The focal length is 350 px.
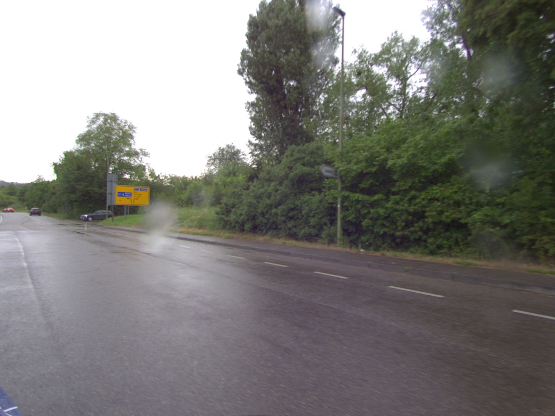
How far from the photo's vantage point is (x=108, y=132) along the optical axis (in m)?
48.3

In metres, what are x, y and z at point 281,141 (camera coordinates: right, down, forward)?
(0.33, -5.89, 31.72)

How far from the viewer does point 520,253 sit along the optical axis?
28.2 feet

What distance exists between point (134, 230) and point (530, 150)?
24.2 m

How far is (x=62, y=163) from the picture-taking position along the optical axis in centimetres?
4873

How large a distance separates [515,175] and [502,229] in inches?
96.2

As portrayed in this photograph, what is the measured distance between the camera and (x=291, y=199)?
14.8 m

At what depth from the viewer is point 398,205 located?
10.6 meters

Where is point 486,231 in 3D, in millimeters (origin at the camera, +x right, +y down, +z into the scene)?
(5179, 569, 8920)

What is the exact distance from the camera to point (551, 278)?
6.61 meters

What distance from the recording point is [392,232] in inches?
453

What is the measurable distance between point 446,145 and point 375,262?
5.35m

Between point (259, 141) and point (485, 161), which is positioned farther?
point (259, 141)

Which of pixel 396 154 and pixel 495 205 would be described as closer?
pixel 495 205

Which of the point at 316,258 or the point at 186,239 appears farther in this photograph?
the point at 186,239

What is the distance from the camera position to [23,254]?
11225 mm

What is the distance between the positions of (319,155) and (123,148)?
133ft

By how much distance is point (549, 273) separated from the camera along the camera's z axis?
7.12 meters

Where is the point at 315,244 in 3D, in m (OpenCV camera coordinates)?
(1.35, 1.30, 12.76)

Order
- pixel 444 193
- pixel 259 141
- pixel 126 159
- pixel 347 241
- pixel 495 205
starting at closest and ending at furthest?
1. pixel 495 205
2. pixel 444 193
3. pixel 347 241
4. pixel 259 141
5. pixel 126 159

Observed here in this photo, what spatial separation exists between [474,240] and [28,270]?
453 inches

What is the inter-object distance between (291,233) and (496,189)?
7292mm

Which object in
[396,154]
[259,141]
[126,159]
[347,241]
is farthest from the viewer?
[126,159]
